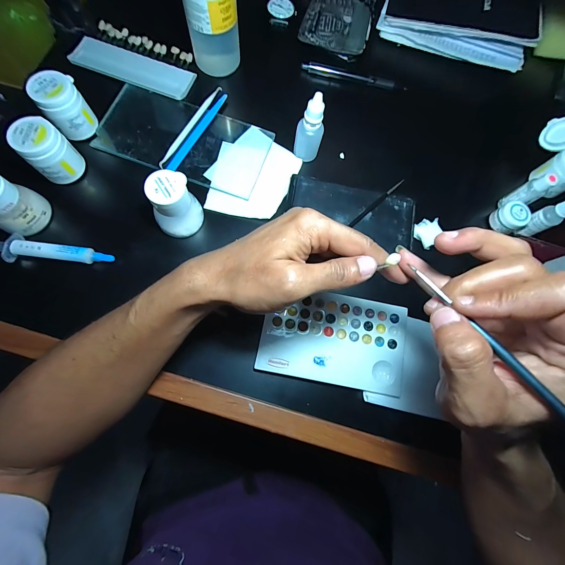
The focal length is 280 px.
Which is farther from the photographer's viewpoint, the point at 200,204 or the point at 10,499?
the point at 200,204

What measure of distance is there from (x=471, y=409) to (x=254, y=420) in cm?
19.6

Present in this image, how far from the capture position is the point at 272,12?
0.370 metres

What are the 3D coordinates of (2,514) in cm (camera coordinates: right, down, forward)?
(-18.6, 15.4, 18.6)

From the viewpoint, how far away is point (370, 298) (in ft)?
1.018

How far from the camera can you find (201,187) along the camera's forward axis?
0.327 m

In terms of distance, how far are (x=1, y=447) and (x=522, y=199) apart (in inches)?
21.56

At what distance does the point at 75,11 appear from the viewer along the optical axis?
345mm

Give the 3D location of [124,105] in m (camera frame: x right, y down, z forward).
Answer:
(-0.195, -0.217, 0.344)

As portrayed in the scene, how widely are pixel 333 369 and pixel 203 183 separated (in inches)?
9.99

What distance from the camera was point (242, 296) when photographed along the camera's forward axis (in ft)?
0.616

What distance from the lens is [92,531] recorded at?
0.802 m

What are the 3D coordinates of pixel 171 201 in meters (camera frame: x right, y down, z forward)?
(-0.104, -0.076, 0.263)

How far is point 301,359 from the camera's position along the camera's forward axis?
28.5 cm

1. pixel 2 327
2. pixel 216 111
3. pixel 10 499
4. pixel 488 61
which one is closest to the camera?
pixel 10 499

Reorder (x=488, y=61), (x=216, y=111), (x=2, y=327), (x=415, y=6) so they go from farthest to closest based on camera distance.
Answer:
1. (x=415, y=6)
2. (x=488, y=61)
3. (x=216, y=111)
4. (x=2, y=327)

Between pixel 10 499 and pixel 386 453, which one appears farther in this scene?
pixel 386 453

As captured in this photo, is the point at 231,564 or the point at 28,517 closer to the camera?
the point at 28,517

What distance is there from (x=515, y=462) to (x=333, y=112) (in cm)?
43.8

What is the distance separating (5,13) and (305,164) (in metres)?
0.537

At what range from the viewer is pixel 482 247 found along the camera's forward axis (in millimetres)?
166

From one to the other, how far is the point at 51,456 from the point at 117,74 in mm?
414

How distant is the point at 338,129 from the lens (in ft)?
1.379
